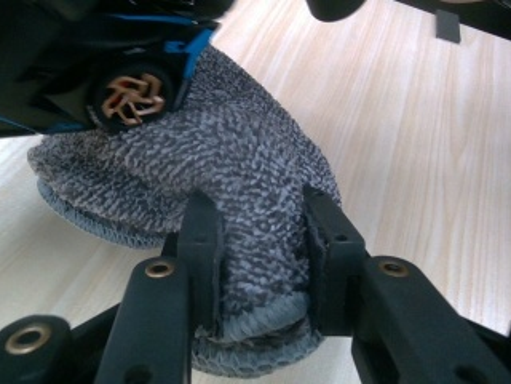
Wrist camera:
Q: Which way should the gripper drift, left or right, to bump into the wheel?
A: Left.
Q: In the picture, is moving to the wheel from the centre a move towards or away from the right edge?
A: Away from.
